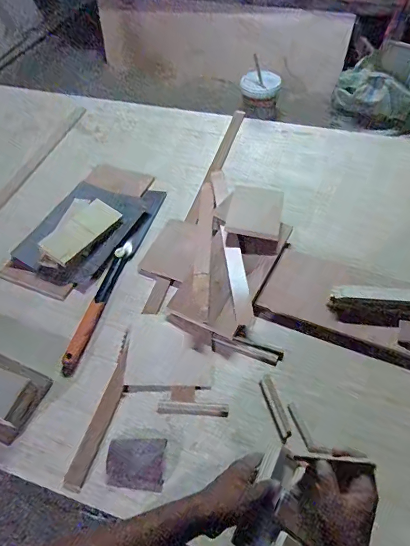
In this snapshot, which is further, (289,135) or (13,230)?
(289,135)

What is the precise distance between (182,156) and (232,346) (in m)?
0.856

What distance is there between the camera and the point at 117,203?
1.008 metres

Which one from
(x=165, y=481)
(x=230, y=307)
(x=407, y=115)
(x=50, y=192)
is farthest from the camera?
(x=407, y=115)

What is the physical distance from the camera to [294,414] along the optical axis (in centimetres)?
70.1

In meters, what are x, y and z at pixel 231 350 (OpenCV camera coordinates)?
(0.054, 0.160, 0.778)

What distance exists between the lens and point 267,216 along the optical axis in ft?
3.036

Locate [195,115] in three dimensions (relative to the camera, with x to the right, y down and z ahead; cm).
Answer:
(-3.3, -55.9, 137.1)

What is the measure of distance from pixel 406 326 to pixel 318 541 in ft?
1.514

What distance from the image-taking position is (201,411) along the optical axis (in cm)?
71.3

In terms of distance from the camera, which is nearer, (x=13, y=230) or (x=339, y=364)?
(x=339, y=364)

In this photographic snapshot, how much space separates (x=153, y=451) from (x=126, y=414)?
0.273ft

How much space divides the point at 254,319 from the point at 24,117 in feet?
2.989

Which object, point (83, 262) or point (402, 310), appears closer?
point (402, 310)

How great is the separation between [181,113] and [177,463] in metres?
1.144

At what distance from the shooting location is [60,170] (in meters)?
1.268

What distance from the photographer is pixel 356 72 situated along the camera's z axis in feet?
6.282

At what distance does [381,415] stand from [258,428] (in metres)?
0.225

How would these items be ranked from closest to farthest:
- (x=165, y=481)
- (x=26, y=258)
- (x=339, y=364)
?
1. (x=165, y=481)
2. (x=339, y=364)
3. (x=26, y=258)

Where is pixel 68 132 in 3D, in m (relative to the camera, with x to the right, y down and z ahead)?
(-0.463, -0.477, 1.295)

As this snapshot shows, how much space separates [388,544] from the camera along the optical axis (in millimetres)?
583

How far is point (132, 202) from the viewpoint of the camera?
1041mm

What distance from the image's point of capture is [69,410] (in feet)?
2.402
